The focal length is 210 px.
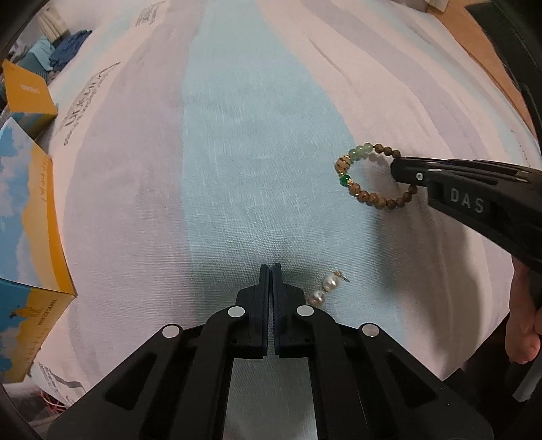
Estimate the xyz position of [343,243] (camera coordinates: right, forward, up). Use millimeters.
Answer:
(52, 142, -15)

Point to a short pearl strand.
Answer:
(324, 289)

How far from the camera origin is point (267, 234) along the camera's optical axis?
0.468ft

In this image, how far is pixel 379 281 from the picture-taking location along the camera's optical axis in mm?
133

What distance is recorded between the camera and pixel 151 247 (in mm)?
135

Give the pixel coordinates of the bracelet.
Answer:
(359, 190)

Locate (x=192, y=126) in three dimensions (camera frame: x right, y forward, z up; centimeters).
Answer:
(-7.1, 16.9, 8.9)

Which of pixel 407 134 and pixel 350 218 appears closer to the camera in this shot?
pixel 350 218

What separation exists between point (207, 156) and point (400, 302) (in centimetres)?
19.1

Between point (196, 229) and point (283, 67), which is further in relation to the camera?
point (283, 67)

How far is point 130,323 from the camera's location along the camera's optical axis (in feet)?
0.385

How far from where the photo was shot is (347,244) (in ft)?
0.464

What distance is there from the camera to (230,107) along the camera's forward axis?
17.6 cm

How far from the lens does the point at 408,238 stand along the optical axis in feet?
0.465

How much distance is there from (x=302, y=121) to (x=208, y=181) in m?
0.099

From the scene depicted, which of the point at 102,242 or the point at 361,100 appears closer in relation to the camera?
the point at 102,242

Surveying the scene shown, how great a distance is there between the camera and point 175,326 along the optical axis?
6.8 centimetres

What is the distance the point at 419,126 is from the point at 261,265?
23.7 centimetres
